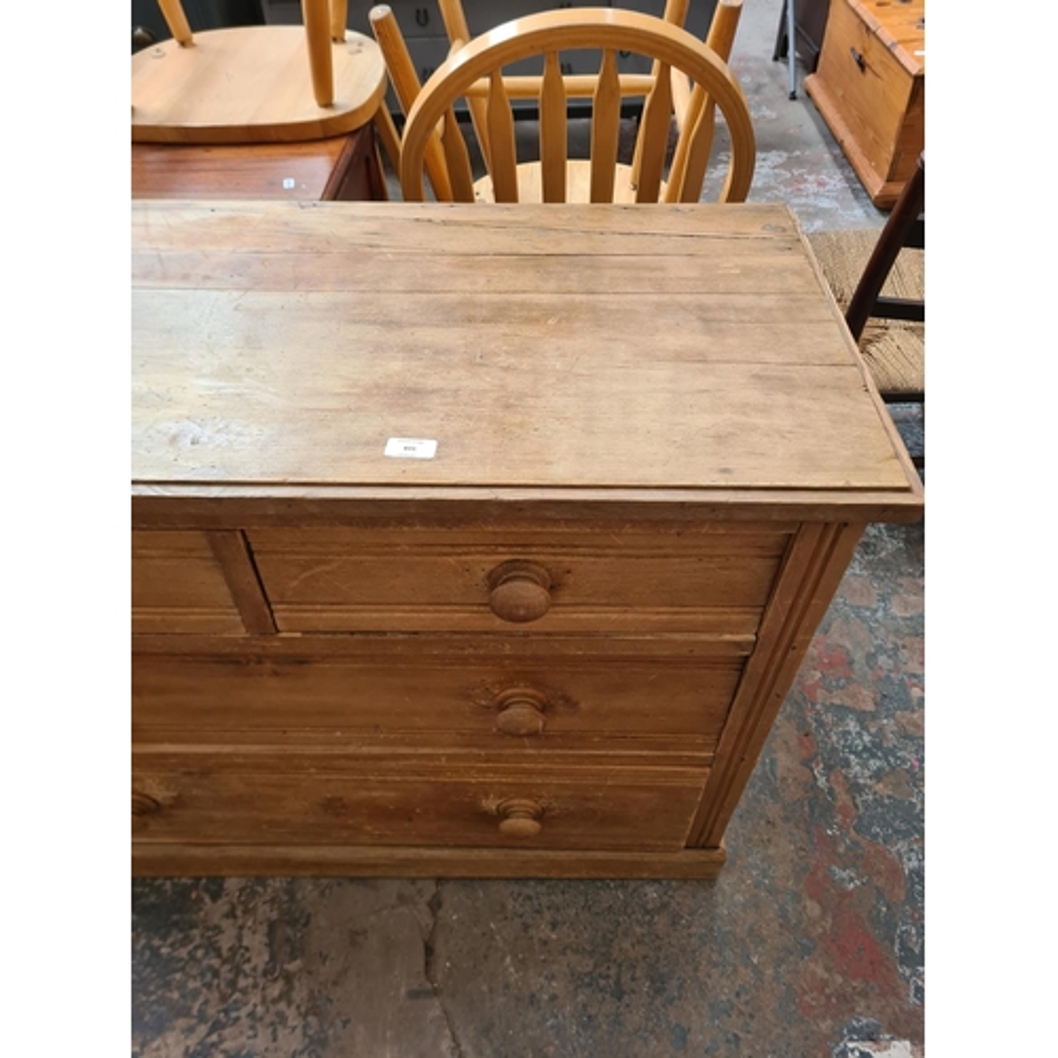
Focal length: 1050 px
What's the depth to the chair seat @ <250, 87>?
1.51 m

